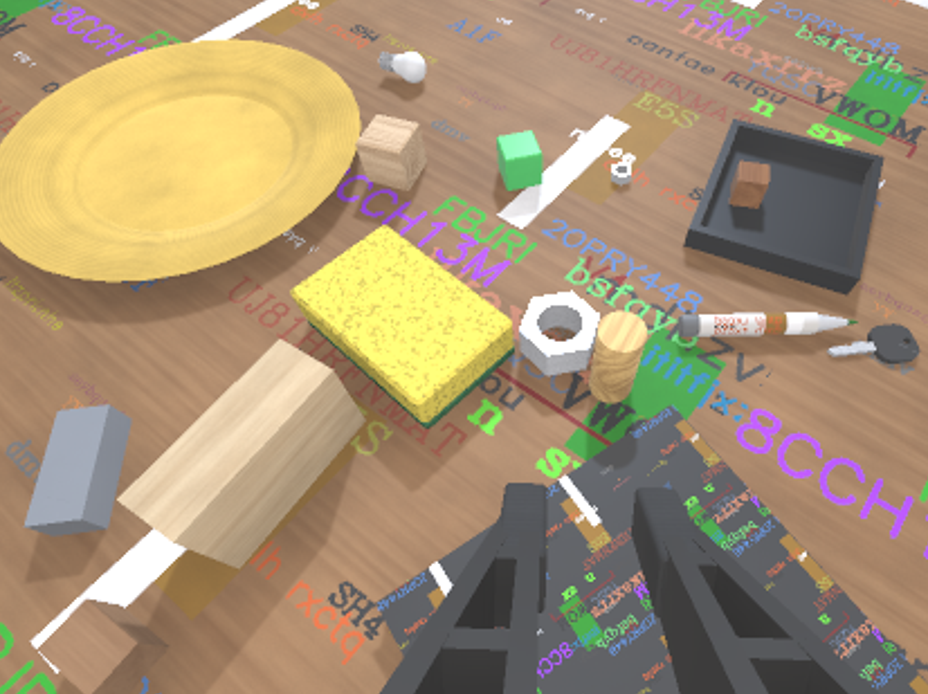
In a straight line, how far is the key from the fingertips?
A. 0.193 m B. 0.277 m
B.
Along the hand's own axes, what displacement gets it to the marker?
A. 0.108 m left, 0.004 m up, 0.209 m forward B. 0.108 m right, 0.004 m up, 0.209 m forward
B.
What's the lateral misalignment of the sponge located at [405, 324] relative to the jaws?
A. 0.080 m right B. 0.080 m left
B.
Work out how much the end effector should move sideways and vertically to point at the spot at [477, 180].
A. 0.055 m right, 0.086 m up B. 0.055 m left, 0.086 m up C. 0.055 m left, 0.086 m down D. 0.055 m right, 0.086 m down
B.
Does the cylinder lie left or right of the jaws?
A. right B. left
A.
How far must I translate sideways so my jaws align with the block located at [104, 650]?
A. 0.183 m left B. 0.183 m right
A.
